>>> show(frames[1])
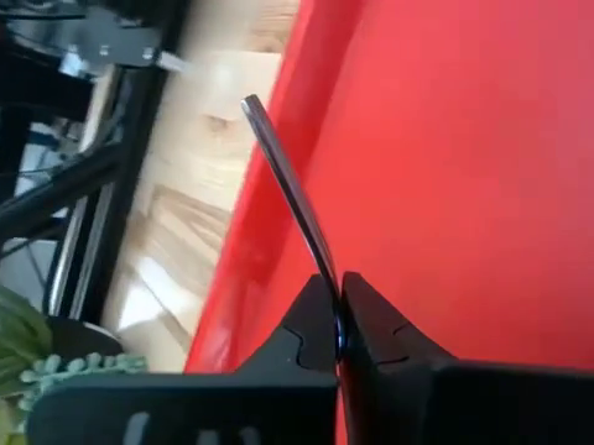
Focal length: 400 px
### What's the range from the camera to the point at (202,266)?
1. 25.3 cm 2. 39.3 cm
1. 25.3 cm

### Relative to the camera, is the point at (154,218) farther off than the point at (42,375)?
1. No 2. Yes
2. Yes

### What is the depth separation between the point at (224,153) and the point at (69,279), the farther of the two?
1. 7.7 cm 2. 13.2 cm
2. 13.2 cm

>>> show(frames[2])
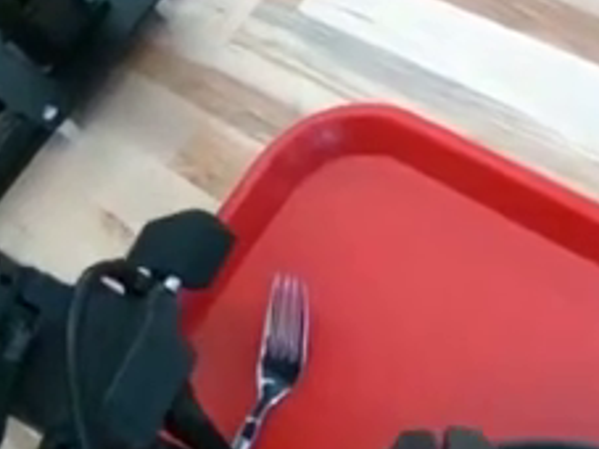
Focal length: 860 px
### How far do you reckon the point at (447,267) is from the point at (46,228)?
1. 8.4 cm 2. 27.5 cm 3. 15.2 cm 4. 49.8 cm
2. 27.5 cm

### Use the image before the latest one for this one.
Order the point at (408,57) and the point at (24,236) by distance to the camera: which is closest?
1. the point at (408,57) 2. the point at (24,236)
1. the point at (408,57)

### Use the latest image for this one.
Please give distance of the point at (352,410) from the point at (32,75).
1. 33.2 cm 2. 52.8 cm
1. 33.2 cm

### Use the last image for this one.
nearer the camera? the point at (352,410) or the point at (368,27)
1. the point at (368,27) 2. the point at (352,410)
2. the point at (352,410)

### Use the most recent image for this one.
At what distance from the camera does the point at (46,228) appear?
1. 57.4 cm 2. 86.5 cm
1. 57.4 cm

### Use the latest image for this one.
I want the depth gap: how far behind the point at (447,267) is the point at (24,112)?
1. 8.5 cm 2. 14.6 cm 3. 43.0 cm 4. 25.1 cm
2. 14.6 cm

